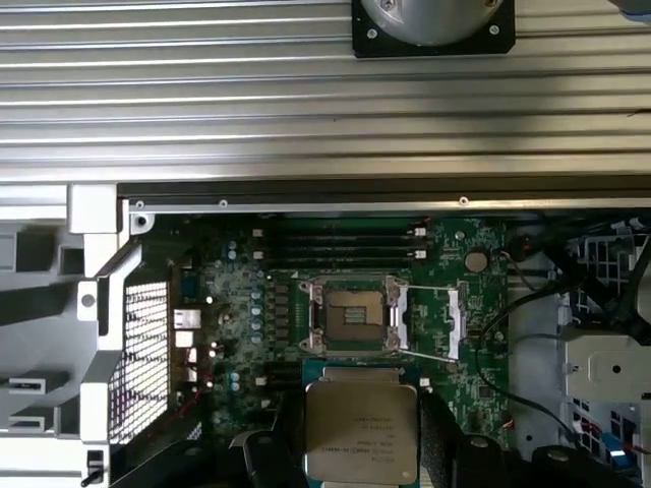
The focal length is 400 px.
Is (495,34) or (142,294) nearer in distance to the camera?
(142,294)

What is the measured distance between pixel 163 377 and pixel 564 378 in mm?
318

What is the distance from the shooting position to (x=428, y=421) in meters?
0.12

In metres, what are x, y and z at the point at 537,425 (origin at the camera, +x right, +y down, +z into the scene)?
(0.205, 0.171, 0.382)

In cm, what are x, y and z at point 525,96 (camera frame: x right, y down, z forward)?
(20.1, -15.3, 39.8)

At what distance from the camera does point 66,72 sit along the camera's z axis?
41.7 centimetres

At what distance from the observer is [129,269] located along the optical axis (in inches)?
9.85

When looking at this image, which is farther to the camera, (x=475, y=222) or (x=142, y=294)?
(x=475, y=222)

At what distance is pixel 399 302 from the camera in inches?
14.48

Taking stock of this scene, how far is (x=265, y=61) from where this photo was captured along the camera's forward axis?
410 mm

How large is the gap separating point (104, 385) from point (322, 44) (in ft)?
1.19

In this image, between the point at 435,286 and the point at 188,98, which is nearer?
the point at 435,286

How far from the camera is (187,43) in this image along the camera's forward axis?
0.41 metres

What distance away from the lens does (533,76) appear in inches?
15.63

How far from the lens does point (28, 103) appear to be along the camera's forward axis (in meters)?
0.42

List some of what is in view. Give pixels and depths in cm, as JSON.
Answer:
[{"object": "cpu", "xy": [362, 428], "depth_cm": 13.8}, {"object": "open socket", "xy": [353, 318], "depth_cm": 37.6}, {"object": "green motherboard", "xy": [244, 306], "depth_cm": 38.3}]

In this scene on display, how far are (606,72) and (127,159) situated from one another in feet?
1.61

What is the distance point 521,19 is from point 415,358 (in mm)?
352
